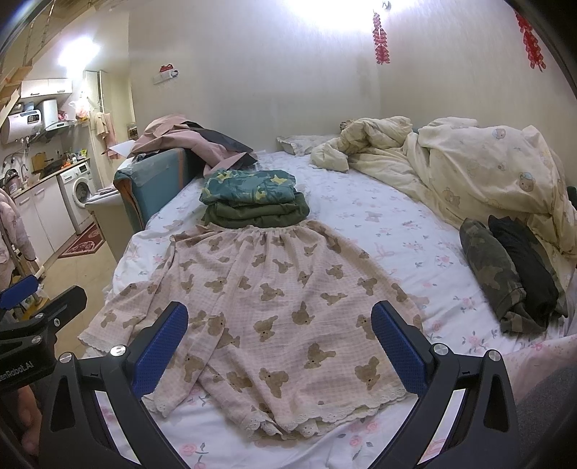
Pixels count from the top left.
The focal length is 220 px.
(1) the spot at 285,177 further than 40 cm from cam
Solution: yes
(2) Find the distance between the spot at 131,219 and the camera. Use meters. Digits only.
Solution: 0.609
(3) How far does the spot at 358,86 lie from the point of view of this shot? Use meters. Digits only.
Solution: 1.467
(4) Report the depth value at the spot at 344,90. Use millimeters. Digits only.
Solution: 1485
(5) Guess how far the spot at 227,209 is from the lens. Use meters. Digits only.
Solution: 0.607
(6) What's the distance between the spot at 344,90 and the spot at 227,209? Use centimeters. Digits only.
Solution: 161.4
